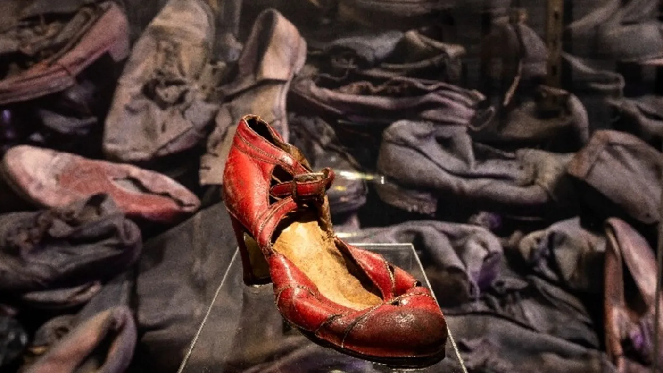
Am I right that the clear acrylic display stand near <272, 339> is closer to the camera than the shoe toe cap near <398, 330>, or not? no
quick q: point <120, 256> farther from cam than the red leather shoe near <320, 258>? yes
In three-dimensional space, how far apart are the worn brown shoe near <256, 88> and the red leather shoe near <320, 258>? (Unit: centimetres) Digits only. 29.3
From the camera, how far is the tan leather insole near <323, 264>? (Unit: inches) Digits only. 21.3
